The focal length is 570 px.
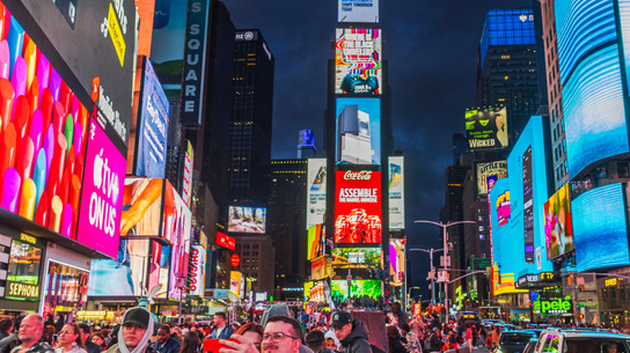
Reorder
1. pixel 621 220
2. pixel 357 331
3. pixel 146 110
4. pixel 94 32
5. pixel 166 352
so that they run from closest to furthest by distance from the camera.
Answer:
pixel 357 331, pixel 166 352, pixel 94 32, pixel 146 110, pixel 621 220

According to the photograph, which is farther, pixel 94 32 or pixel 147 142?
pixel 147 142

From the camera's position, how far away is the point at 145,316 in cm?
470

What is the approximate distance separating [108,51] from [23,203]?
490 inches

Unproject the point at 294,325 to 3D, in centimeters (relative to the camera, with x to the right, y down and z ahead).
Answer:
(-12, 92, 350)

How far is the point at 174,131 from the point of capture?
6284 cm

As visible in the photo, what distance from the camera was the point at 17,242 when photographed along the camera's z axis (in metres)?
22.9

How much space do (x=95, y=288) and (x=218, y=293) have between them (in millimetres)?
11869

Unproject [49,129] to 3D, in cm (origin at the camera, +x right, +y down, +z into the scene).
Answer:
(-972, -173, 2183)

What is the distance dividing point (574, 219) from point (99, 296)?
174 ft

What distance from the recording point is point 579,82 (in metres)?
65.5

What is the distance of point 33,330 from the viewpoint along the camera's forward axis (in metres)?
6.17

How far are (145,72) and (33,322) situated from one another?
4074 cm

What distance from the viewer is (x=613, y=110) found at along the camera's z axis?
59.8 m

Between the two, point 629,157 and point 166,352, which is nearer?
point 166,352

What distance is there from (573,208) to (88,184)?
57.9m

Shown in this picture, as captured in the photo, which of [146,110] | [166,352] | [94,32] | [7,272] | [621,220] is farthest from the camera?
[621,220]

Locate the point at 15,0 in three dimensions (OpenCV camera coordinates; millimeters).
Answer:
(-9353, -5523, 18825)

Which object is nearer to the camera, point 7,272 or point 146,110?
point 7,272

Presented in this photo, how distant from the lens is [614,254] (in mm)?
58089

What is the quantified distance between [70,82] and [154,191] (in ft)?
76.6

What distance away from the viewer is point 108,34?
98.8 feet

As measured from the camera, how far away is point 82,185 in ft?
87.1
